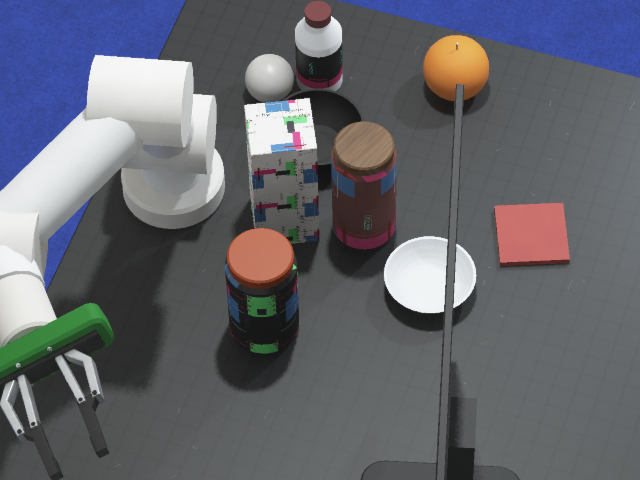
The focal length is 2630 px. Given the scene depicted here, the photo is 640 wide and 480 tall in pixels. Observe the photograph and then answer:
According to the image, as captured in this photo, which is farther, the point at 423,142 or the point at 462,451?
the point at 423,142

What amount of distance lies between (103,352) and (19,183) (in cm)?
30.1

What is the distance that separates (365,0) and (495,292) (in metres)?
1.494

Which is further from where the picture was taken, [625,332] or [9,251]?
[625,332]

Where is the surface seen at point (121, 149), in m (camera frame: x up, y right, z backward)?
(0.091, -0.200, -2.645)

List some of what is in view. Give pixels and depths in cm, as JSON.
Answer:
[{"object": "bottle", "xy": [318, 49], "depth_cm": 299.3}, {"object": "box", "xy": [283, 168], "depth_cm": 282.7}]

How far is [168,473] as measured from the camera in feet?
9.124

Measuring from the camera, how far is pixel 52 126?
418.5 cm

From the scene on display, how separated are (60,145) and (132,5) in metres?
1.711

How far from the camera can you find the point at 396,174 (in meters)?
2.875

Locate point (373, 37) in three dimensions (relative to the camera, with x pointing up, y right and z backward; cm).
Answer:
(24.0, 6.3, -311.3)

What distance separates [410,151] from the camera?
9.899 ft

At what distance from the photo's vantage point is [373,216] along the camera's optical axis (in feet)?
9.461

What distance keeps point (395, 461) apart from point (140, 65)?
1.647 feet

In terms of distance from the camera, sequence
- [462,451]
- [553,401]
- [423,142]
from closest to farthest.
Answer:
[462,451], [553,401], [423,142]

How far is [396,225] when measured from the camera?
2958mm

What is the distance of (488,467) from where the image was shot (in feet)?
9.080

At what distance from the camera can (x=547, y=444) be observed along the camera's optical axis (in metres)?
2.794
